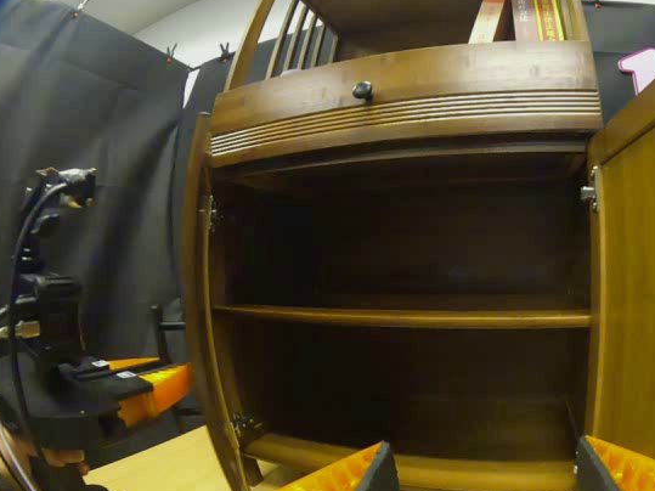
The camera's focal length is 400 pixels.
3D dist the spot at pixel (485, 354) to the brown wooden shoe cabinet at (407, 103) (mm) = 583
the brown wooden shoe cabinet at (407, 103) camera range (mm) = 445
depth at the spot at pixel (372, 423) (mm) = 683
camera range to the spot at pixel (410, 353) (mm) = 802
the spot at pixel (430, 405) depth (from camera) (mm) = 746
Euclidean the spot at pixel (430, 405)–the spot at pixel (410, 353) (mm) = 139
